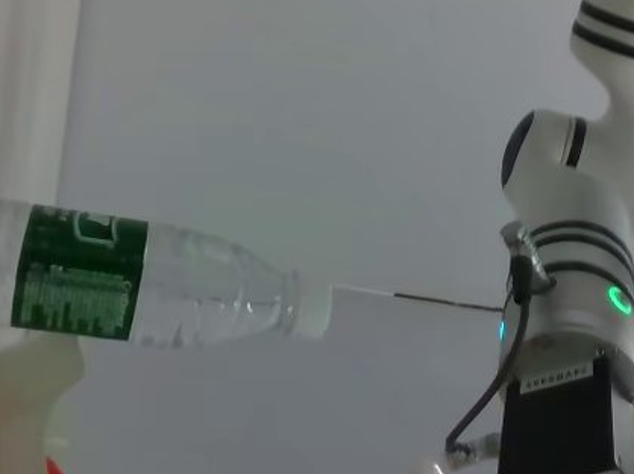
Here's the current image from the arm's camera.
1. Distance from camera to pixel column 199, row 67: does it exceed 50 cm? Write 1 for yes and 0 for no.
1
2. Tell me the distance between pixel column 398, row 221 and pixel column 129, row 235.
About 59.4 cm.
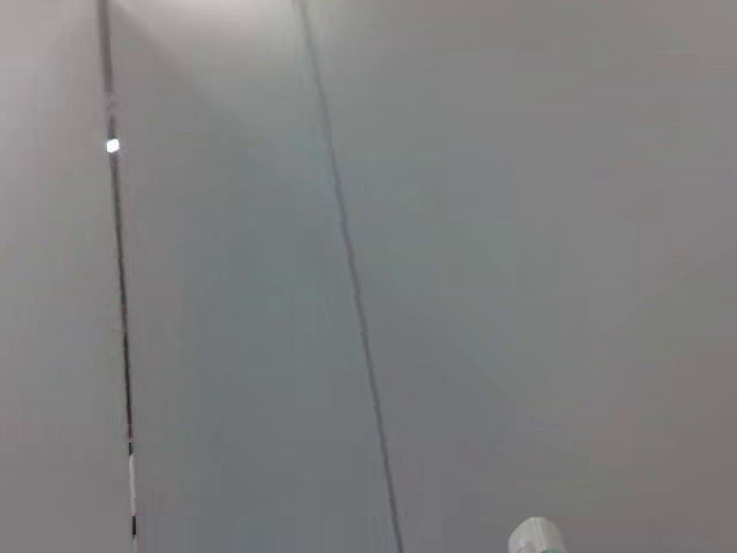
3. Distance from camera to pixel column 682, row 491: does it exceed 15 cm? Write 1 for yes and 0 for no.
1
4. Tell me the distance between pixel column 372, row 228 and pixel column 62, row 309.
About 44.9 cm.
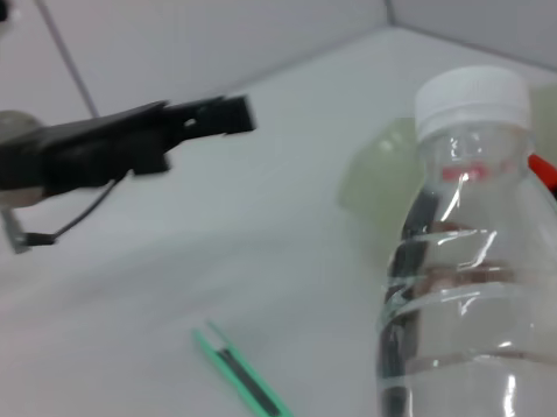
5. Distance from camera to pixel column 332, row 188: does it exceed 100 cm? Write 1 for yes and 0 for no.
0
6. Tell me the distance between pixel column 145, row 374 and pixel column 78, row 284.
About 15.4 cm.
